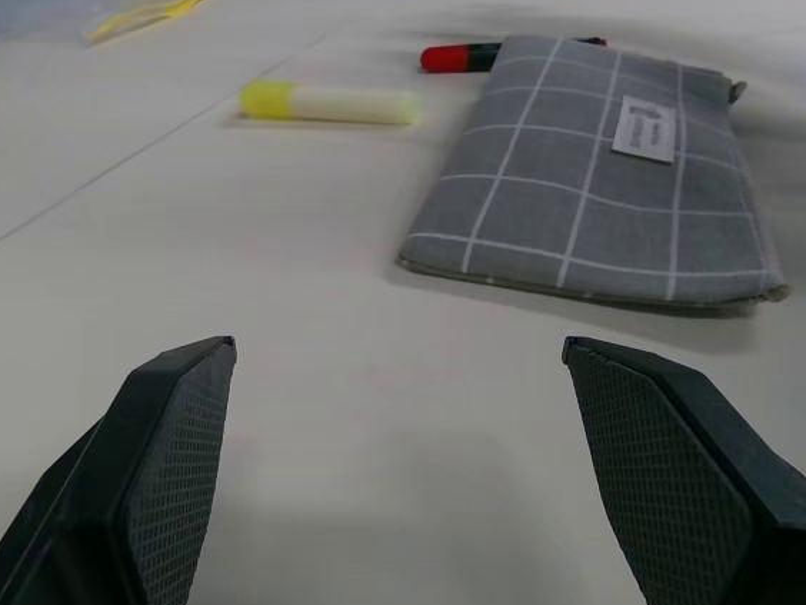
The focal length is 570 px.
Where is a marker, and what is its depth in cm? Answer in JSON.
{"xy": [458, 56], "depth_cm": 41.5}
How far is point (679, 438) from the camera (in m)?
0.069
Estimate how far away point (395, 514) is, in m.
0.138
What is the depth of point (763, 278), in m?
0.191
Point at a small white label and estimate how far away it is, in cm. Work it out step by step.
Position in the image: (645, 133)
Opposite edges: (619, 123), (675, 136)
Size in pixels = sqrt((675 - 619)^2 + (136 - 123)^2) = 57 px
Real size: about 2.6 cm
Depth = focal length * real size / size in pixels = 570 * 2.6 / 57 = 26.0 cm
